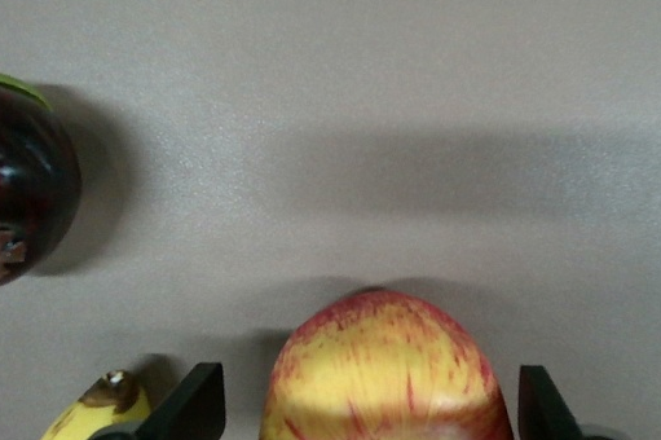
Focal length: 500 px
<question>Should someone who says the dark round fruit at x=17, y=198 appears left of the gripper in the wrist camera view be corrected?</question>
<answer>No</answer>
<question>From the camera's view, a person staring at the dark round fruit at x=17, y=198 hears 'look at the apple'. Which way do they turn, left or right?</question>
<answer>Right</answer>
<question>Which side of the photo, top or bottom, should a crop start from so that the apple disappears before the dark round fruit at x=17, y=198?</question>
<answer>Bottom</answer>
